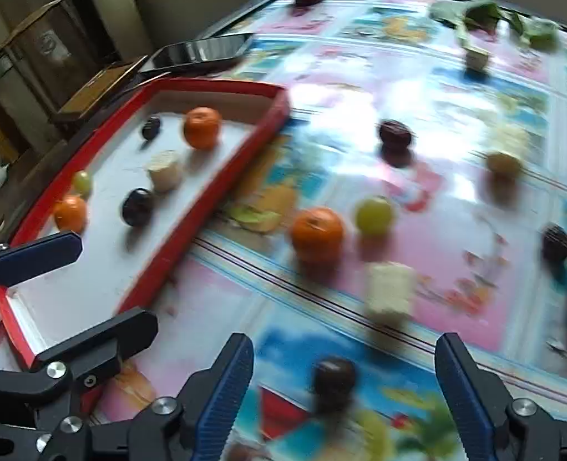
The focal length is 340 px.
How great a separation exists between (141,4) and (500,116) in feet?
6.647

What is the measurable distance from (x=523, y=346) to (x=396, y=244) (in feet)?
0.317

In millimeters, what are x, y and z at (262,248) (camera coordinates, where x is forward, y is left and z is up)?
(220, 13, -11)

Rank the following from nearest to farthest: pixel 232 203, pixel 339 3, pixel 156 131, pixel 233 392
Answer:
pixel 233 392
pixel 232 203
pixel 156 131
pixel 339 3

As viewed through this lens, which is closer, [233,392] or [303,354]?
[233,392]

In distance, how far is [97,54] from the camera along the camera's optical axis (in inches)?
55.38

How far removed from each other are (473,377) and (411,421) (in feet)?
0.275

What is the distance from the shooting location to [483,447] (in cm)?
5.6

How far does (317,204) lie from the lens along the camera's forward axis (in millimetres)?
228

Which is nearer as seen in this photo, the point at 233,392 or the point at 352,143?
the point at 233,392

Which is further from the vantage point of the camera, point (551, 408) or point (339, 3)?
point (339, 3)

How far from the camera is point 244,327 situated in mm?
192

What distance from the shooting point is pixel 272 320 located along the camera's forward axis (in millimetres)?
190

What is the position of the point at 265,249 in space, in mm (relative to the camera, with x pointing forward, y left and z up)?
(219, 12, -12)

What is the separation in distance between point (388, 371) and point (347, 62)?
308mm

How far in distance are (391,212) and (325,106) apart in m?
0.145

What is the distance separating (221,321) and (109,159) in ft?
0.804

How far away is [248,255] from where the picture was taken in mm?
220

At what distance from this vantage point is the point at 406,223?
0.202 meters

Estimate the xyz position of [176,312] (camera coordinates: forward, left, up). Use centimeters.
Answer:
(21.0, 7.1, -5.1)

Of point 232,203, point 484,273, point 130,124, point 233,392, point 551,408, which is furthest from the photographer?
point 130,124

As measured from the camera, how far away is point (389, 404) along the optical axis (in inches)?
5.81

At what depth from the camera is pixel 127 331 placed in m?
0.109
